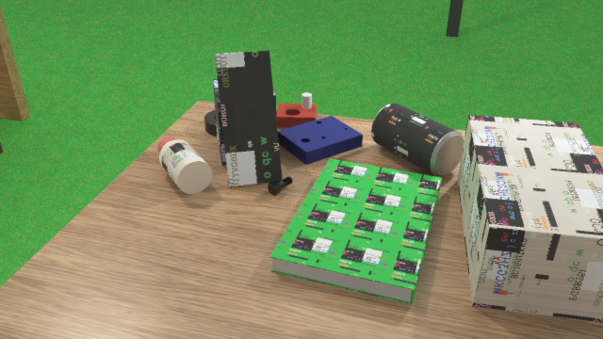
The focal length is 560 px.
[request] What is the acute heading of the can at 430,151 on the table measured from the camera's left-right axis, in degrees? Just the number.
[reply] 54
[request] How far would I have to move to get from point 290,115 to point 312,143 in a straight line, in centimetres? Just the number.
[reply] 12.6
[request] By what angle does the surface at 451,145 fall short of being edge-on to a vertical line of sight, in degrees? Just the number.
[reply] 0
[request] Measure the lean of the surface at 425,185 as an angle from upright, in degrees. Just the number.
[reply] 90
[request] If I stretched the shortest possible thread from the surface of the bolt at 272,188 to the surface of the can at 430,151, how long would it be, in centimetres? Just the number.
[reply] 15.2
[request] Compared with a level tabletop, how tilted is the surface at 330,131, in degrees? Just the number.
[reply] 0
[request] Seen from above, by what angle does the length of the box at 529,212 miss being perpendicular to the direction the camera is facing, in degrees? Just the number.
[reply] 80
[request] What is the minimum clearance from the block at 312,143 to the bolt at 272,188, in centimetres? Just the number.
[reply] 5.5
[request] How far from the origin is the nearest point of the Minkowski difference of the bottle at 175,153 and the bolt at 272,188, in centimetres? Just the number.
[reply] 7.3
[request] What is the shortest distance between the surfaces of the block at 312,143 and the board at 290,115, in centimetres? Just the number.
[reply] 0.9
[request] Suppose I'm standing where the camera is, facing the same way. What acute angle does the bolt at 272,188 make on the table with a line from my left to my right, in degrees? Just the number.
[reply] 46
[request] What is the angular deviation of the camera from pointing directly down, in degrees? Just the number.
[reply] 59
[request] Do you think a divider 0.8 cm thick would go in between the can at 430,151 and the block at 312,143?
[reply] yes
